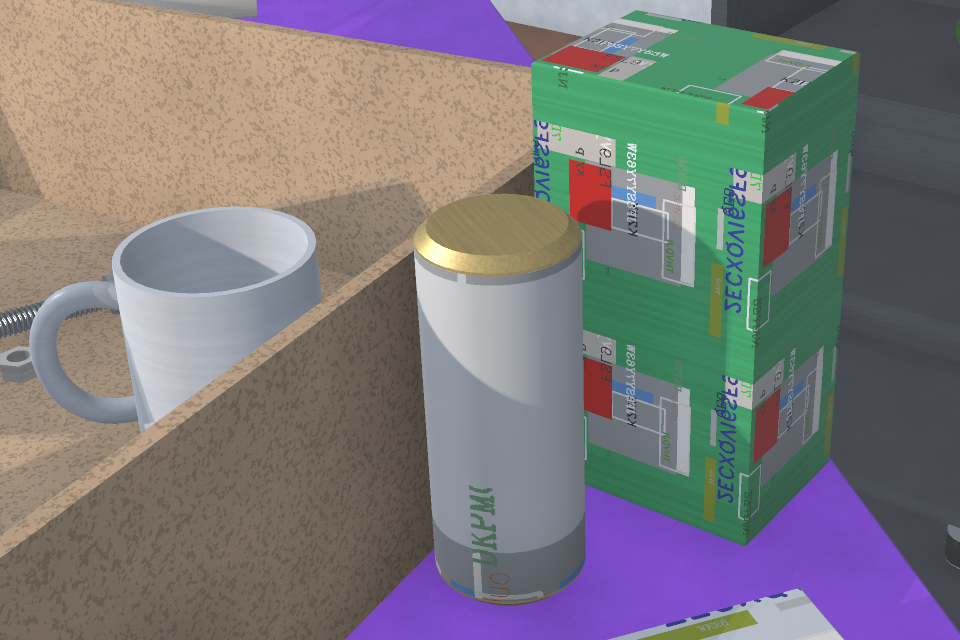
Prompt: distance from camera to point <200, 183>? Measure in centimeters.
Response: 78.8 centimeters

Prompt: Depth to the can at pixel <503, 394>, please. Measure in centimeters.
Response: 50.2 centimeters

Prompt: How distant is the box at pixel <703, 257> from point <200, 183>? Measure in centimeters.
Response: 33.8 centimeters

